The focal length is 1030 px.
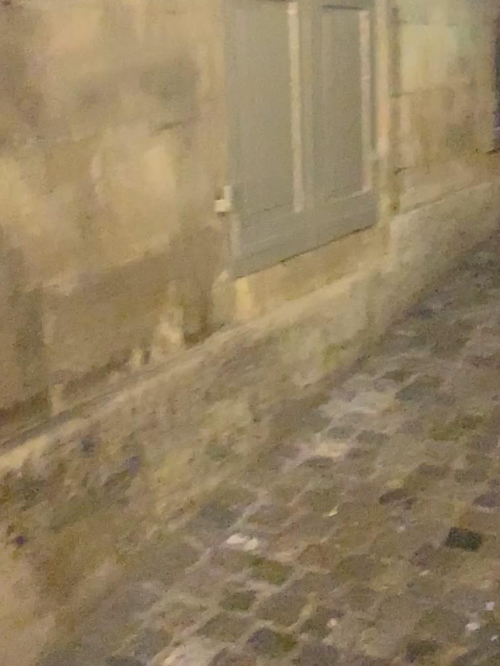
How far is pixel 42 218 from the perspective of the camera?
6.99 feet

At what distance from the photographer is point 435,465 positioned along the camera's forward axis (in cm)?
294

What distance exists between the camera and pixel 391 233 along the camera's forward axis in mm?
3947

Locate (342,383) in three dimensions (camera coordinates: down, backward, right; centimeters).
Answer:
(17, -351, 32)

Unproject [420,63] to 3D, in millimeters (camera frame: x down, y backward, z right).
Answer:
(-1107, -4135, 701)

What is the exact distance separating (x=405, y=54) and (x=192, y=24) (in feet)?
5.38

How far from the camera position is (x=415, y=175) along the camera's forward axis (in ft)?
13.8

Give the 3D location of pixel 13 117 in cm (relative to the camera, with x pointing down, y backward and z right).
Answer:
(-43, -201, -47)

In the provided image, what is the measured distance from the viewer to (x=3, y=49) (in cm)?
197

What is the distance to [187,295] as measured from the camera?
2667 millimetres

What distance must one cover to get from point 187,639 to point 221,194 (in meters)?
1.15

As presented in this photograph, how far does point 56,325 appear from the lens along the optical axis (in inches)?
86.8

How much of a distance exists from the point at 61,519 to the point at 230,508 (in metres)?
0.62

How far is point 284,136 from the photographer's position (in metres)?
3.09

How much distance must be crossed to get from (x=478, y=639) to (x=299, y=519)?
607 mm

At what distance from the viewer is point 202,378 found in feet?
9.04
